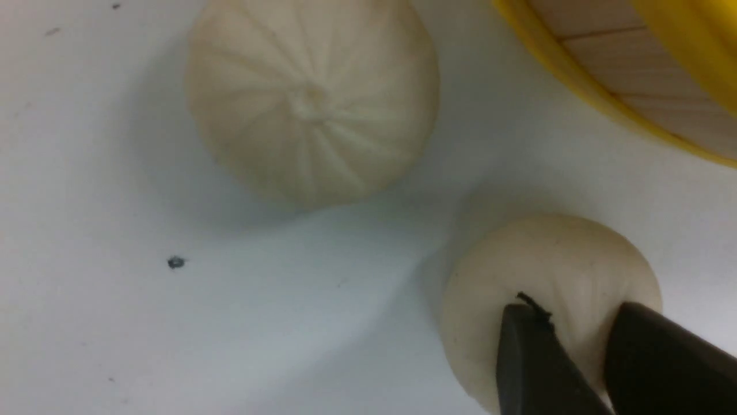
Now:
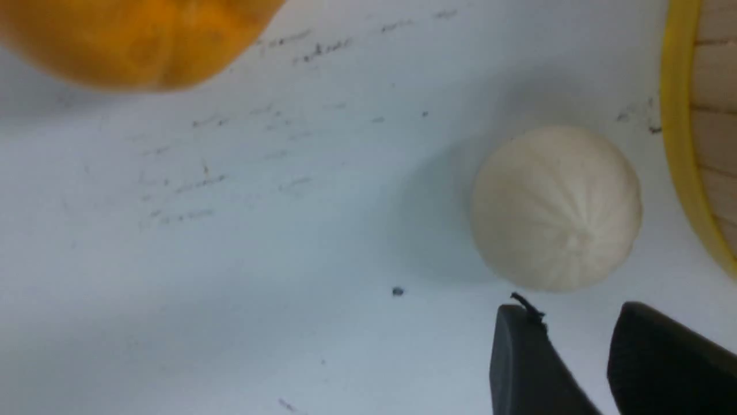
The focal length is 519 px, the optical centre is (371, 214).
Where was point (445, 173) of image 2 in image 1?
[177, 80]
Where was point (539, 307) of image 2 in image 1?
[375, 237]
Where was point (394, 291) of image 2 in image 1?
[170, 263]
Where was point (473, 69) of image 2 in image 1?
out of view
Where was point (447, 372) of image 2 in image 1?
[281, 355]
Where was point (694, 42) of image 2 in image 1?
out of view
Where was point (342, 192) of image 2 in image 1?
[43, 142]
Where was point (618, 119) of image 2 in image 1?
out of view
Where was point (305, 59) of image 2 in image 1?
out of view
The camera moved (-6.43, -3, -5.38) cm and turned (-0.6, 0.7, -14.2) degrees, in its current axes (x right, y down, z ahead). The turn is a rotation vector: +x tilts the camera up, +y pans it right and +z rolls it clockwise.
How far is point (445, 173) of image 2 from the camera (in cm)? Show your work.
Match in image 1: (177, 80)
Lens distortion: small
Without the rotation = (177, 80) rotated by (0.6, -0.7, 14.2) degrees = (209, 29)
Shift in x = 209 - 445 = -236 px
Pixels from centre = 209 - 371 = -162 px
Depth = (focal length × move right - pixels from centre × move ahead) / shift = (519 × (-6.43) - (-162) × (-5.38)) / (-236) = (-3337.17 - 871.56) / (-236) = -4208.73 / (-236) = 17.8 cm
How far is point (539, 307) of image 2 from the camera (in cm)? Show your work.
Match in image 1: (375, 237)
Lens distortion: small
Without the rotation = (375, 237) rotated by (0.6, -0.7, 14.2) degrees = (364, 231)
Shift in x = 364 - 539 = -175 px
Pixels from centre = 364 - 371 = -7 px
Depth = (focal length × move right - pixels from centre × move ahead) / shift = (519 × (-6.43) - (-7) × (-5.38)) / (-175) = (-3337.17 - 37.66) / (-175) = -3374.83 / (-175) = 19.3 cm
